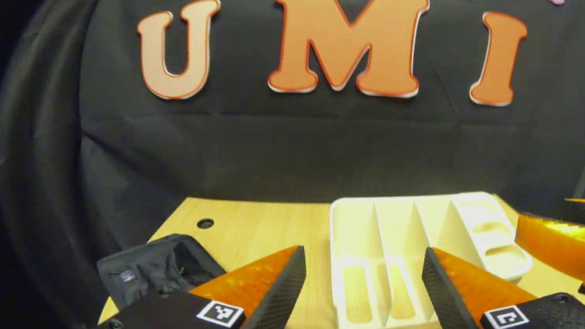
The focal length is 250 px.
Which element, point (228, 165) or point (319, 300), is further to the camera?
point (228, 165)

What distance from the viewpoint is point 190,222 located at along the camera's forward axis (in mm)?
733

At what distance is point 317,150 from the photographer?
2.251ft

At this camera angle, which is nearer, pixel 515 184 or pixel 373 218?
pixel 373 218

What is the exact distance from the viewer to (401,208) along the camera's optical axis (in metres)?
0.46

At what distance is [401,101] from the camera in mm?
570

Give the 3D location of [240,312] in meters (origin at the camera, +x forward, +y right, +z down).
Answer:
(0.077, -0.024, 0.061)

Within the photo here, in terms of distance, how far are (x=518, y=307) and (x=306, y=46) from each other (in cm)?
63.1

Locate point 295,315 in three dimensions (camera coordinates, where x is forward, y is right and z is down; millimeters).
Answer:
(401, -18, 325)

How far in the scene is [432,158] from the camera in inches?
24.72

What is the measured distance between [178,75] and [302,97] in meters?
0.39

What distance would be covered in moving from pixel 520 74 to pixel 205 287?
2.702 ft

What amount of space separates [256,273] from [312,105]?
1.836ft

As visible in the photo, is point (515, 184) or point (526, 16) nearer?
point (526, 16)

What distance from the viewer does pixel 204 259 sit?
0.51 meters

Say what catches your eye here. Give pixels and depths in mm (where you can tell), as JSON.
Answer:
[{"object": "black schoolbag", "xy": [158, 267]}, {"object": "wooden bench", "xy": [303, 236], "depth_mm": 643}, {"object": "white bookshelf", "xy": [412, 252]}]

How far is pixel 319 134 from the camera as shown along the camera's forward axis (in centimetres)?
66.1

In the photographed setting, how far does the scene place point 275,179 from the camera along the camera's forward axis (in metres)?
0.76
